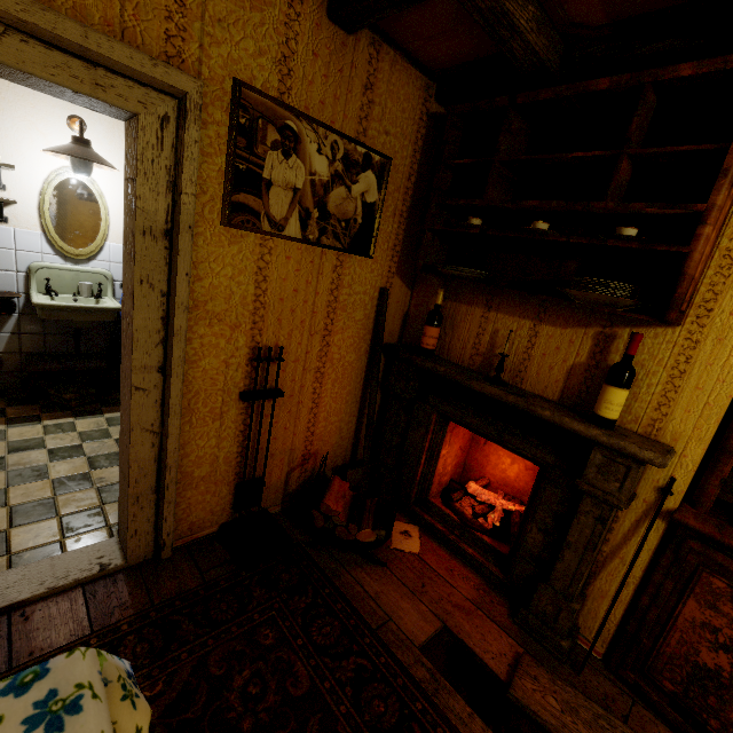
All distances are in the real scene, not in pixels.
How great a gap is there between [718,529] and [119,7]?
10.2 ft

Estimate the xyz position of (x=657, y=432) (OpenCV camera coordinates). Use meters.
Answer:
(1.38, 0.31, 1.74)

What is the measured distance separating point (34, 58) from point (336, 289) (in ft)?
4.89

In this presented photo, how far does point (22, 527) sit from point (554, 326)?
10.4 feet

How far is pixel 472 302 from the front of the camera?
2.41 metres

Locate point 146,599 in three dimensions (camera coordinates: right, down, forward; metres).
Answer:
(-1.08, 1.14, 1.79)

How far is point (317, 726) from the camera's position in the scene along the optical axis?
4.71ft

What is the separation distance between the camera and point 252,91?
62.8 inches

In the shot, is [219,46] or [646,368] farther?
[646,368]

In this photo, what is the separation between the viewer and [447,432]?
2.67 meters

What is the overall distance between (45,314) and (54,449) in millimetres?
1156

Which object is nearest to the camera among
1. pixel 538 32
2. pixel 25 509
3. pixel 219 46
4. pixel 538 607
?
pixel 219 46

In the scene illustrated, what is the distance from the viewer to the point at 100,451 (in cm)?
281

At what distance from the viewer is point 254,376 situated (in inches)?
82.1

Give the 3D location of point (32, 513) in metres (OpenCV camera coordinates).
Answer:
(-1.95, 0.86, 2.14)

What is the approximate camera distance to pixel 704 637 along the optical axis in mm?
1608

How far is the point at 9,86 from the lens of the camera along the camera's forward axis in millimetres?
2850

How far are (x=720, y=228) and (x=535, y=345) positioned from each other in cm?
90

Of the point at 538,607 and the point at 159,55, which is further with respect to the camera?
the point at 538,607

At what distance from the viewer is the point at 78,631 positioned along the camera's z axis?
1600mm

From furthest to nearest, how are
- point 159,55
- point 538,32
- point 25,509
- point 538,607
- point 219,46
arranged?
point 25,509 > point 538,607 > point 538,32 > point 219,46 > point 159,55

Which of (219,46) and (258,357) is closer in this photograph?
(219,46)

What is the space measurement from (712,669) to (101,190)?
527 centimetres
